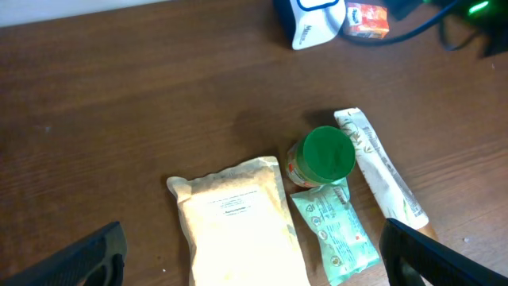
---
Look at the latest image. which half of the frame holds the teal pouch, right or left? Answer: Right
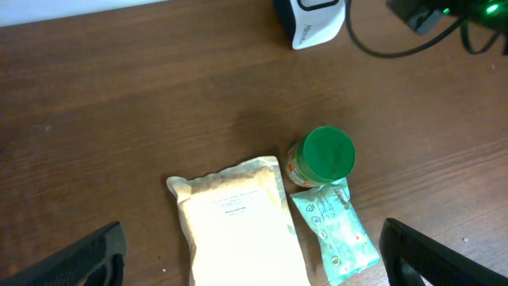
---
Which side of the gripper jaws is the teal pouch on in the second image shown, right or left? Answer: Right
